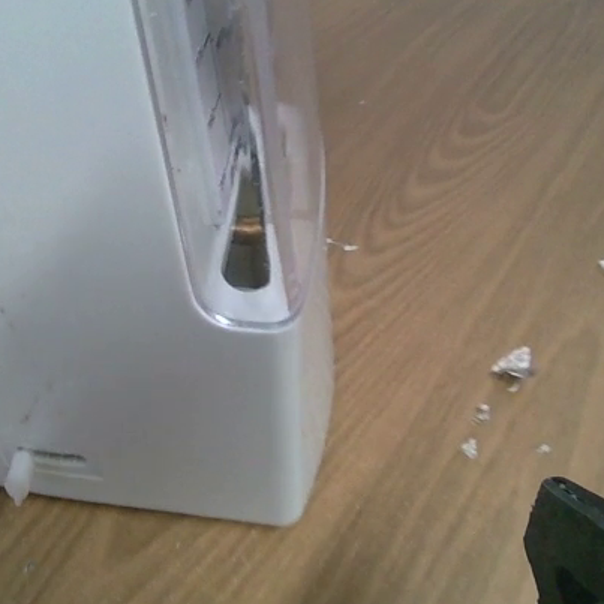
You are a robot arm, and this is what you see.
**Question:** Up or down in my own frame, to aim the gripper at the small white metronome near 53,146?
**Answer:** You'd move up.

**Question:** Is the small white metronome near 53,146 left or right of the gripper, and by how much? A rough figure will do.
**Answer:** It comes to 3 cm left.

